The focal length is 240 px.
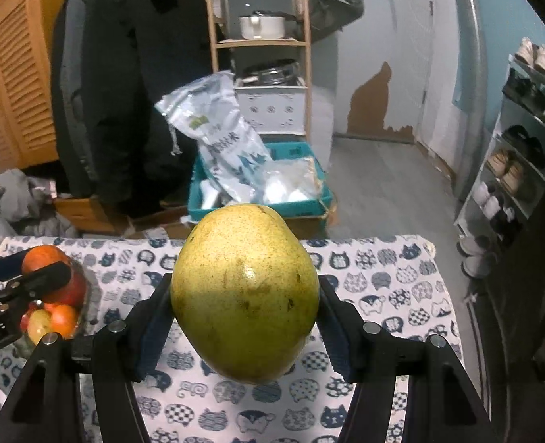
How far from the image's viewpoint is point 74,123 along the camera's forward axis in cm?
47.5

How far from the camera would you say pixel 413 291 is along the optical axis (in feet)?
1.21

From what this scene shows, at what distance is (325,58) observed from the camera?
85.6cm

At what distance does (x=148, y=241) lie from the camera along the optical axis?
433mm

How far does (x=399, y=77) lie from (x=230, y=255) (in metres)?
1.77

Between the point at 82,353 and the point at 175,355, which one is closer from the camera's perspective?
the point at 82,353

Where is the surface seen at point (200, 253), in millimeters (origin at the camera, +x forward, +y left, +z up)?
(88, 27, -12)

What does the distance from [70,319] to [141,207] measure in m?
0.67

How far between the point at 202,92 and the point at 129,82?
7.71 inches

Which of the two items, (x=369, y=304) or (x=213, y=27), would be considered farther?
(x=213, y=27)

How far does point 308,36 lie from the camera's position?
56.9 cm

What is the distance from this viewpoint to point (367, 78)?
130.7cm

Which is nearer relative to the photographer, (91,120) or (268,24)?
(91,120)

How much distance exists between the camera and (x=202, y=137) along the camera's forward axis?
532 millimetres

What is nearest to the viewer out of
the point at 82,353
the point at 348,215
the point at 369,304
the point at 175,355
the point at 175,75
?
the point at 82,353

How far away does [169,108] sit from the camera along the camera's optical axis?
0.48m

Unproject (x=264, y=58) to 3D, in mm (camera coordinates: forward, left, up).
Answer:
(829, 14, 655)

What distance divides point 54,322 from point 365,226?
1082mm

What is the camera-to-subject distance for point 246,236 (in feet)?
0.28

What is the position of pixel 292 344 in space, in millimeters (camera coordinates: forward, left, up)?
(82, -8, -45)

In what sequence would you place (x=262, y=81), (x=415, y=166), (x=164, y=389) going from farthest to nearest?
(x=415, y=166)
(x=262, y=81)
(x=164, y=389)

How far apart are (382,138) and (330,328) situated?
1.84m

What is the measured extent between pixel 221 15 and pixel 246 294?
42.19 inches
